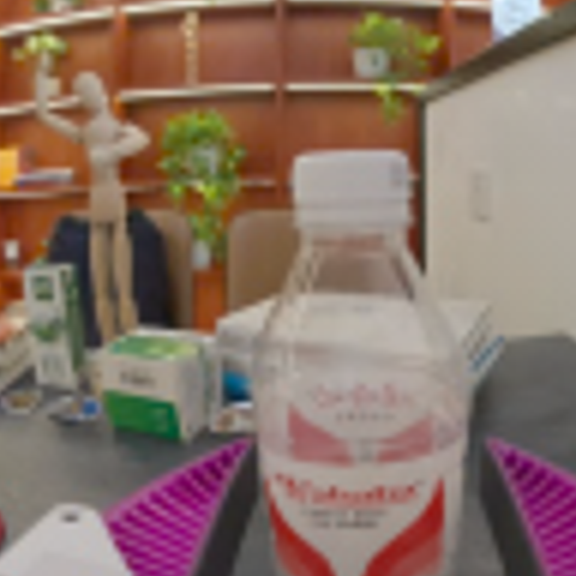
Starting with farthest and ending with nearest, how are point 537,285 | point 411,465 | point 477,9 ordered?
point 477,9 → point 537,285 → point 411,465

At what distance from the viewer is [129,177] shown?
7.972ft

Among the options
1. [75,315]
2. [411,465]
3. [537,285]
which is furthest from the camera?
[537,285]

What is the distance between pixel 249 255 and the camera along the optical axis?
1049 millimetres

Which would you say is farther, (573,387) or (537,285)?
(537,285)

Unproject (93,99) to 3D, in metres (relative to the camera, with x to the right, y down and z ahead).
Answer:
(-0.196, -0.178, 0.466)

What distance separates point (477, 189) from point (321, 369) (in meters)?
0.909

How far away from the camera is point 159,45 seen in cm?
230.5

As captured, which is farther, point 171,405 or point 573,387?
point 573,387

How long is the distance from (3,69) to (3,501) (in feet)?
8.938

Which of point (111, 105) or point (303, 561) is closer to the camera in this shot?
point (303, 561)

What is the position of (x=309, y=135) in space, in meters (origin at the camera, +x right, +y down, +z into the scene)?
(0.087, -0.703, 2.355)

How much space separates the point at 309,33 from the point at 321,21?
8.4 centimetres

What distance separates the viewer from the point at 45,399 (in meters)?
0.510

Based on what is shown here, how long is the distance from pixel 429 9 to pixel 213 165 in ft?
4.179

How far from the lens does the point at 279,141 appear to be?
2.290 metres

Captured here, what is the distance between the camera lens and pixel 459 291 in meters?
1.110

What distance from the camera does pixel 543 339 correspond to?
61.2 centimetres

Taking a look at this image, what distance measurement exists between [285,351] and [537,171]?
678 mm

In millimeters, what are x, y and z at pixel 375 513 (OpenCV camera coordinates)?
(20, 56, 121)

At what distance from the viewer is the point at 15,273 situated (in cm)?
253.5

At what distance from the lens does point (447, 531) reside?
13.3 cm

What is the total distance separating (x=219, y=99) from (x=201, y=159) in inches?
13.75
